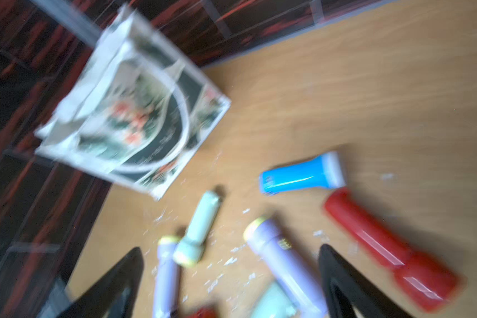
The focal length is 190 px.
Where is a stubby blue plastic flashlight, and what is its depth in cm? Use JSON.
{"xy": [297, 178], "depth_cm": 27.1}
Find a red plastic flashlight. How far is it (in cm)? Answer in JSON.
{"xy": [384, 244], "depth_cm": 19.3}
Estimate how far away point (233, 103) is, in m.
0.463
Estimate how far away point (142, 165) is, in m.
0.380
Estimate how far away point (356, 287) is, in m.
0.070
